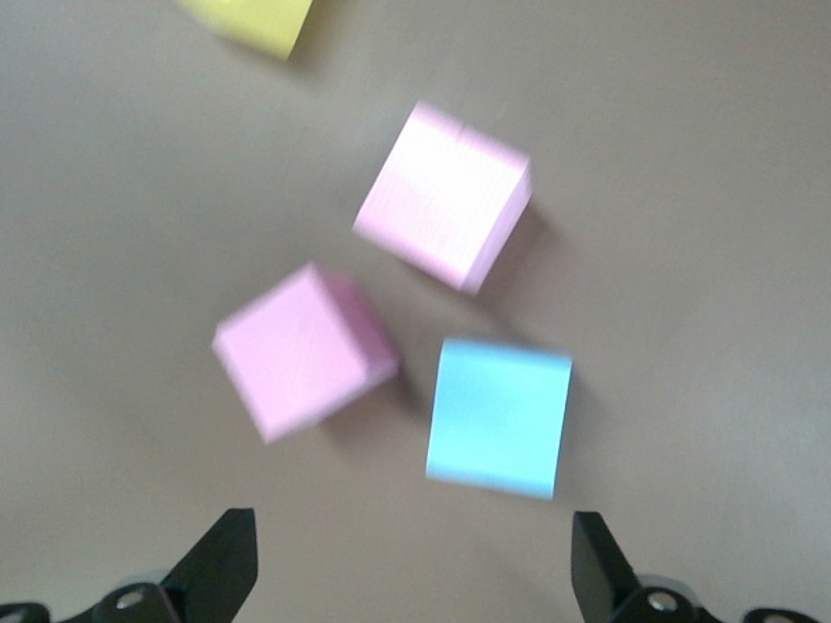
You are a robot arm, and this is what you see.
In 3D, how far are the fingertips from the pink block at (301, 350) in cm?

13.0 cm in a straight line.

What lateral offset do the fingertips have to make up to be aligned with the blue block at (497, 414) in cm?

It's 3.3 cm right.

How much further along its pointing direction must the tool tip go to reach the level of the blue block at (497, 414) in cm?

8.0 cm more.

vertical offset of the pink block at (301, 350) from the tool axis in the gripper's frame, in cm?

You'd move 4.7 cm up.

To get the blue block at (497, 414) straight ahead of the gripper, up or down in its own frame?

Go up.

